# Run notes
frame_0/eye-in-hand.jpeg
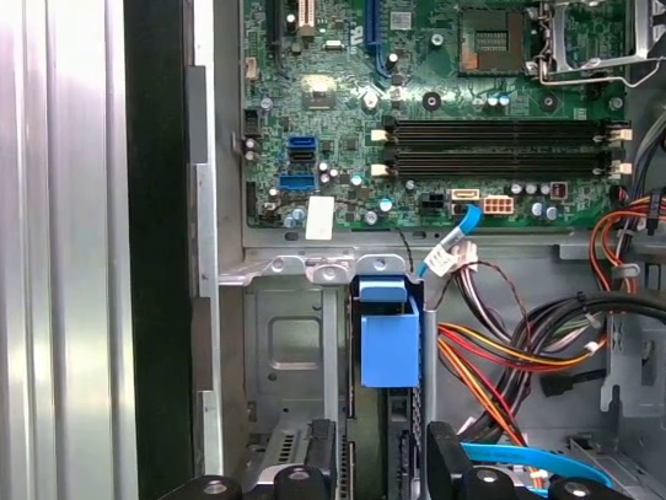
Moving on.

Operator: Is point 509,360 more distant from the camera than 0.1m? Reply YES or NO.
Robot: YES
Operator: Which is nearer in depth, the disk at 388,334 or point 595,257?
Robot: disk at 388,334
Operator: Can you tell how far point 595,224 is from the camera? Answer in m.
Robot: 0.290
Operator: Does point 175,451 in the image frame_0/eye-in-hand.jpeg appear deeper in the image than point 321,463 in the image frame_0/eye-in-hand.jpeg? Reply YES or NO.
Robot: YES
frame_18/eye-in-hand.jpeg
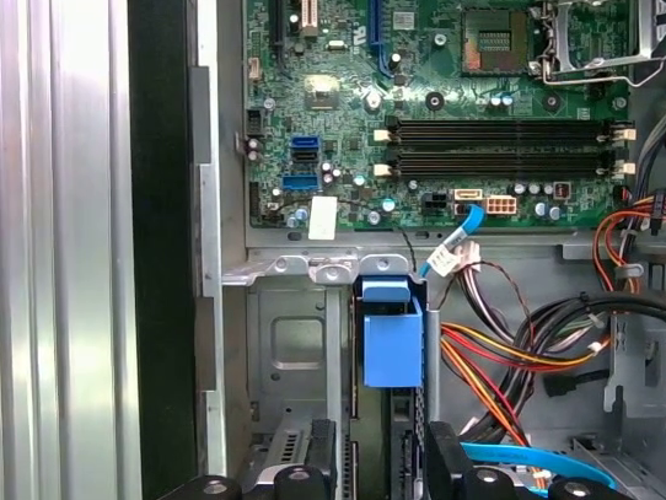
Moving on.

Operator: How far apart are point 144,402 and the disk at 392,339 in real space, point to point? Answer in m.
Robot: 0.085
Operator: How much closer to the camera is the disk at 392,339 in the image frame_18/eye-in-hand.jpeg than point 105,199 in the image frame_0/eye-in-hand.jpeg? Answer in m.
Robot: 0.163
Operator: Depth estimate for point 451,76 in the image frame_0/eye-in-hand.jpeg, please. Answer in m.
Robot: 0.306
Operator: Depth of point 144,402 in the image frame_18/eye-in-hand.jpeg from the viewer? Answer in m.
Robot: 0.159
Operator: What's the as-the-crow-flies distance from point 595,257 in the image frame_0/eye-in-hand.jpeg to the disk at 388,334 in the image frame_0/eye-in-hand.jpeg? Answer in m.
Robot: 0.190
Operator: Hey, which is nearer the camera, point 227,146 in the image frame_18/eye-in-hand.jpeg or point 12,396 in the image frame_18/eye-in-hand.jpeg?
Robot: point 227,146 in the image frame_18/eye-in-hand.jpeg
